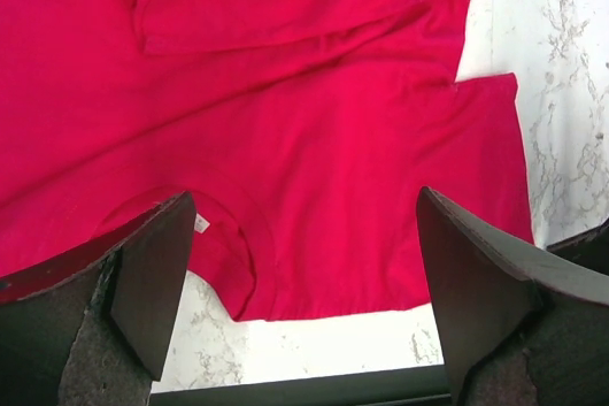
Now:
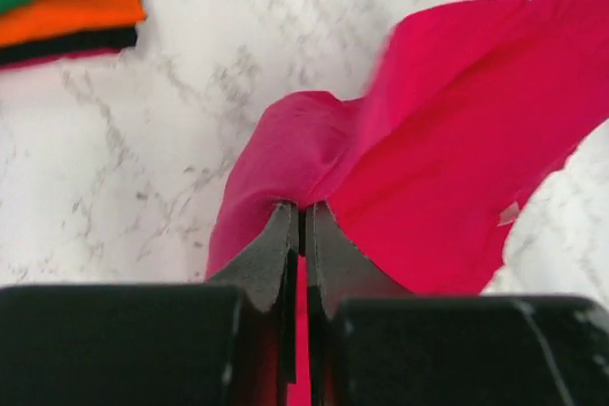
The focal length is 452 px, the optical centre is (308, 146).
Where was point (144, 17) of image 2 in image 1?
out of view
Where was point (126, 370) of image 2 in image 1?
on the gripper
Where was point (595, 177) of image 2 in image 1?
out of view
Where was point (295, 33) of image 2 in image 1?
out of view
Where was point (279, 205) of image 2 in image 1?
on the gripper
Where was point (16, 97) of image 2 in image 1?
out of view
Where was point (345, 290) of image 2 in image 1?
on the gripper
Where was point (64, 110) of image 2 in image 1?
out of view
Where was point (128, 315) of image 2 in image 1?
on the gripper
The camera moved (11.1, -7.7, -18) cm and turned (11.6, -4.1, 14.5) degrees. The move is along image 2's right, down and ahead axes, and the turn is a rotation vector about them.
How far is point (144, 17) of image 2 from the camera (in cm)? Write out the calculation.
Same point in image 1: out of view, so can't triangulate
Depth by eye ≈ 50.2 cm
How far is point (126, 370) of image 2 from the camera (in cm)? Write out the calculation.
Same point in image 1: it moves with the camera, so can't triangulate
Depth by eye ≈ 3.0 cm
